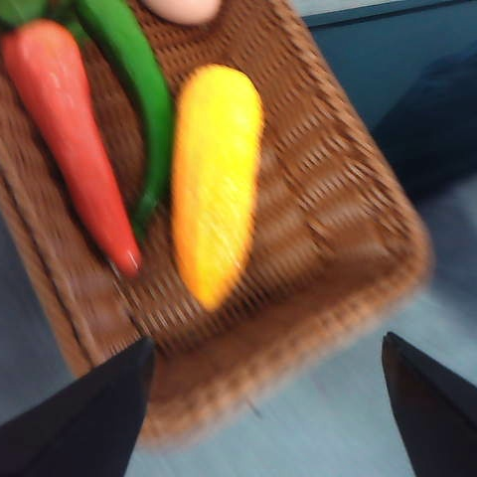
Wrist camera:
Prompt: What advance is still needed to bring the fingertips level with the yellow-orange corn located at (215, 183)?
Response: 13.5 centimetres

Prompt: After going 8 centimetres forward, am I still short of the green pepper located at (134, 89)? Reply YES or NO.
Response: YES

Prompt: Would the brown wicker basket located at (342, 229) remain out ahead of the end effector after it moves 10 centimetres forward? Reply YES or NO.
Response: YES

Prompt: Where's the yellow-orange corn located at (215, 183) relative to the claw, left or right?
Response: Left

Prompt: Which direction along the image's vertical axis must the gripper shift to point at the green pepper located at (134, 89)?
Response: Up

Prompt: In the end effector frame, what up/down move lines me up with the yellow-orange corn located at (215, 183)?
Response: 1.4 centimetres up

